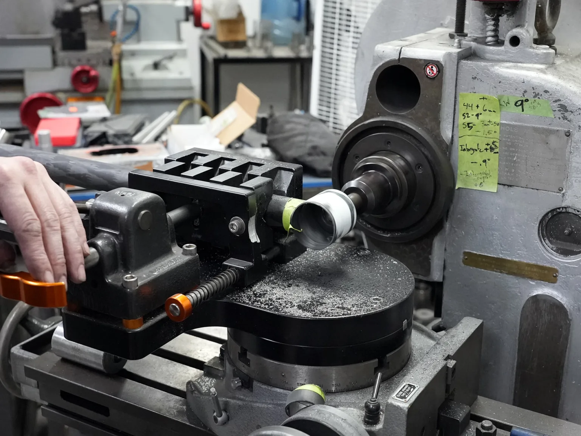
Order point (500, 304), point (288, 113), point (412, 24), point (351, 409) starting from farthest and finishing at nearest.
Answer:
point (288, 113)
point (412, 24)
point (500, 304)
point (351, 409)

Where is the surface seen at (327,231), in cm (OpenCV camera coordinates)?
(5, 2, 96)

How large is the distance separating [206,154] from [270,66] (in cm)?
248

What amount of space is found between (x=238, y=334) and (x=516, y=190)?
0.54m

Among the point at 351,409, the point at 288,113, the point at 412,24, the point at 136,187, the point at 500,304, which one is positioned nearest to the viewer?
the point at 351,409

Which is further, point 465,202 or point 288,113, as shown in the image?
point 288,113

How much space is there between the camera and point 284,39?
11.4ft

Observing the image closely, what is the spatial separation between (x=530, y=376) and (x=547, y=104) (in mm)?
469

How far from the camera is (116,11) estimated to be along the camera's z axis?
2889 mm

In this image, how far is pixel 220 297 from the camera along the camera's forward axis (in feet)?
2.97

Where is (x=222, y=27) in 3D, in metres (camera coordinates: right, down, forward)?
(-0.35, -0.99, 3.40)

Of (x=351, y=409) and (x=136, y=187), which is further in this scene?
(x=136, y=187)

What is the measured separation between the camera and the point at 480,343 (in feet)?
3.33

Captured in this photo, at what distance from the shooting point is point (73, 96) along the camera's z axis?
105 inches

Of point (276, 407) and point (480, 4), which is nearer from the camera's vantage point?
point (276, 407)

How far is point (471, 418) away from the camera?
94 centimetres

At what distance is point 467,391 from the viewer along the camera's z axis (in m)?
0.96

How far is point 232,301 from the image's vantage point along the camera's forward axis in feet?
2.92

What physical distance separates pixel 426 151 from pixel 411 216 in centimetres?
13

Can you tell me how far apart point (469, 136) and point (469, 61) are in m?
0.13

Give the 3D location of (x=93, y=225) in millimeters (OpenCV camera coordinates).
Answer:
(-247, 10, 824)

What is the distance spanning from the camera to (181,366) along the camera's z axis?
105 cm

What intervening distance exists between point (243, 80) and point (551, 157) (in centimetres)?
252
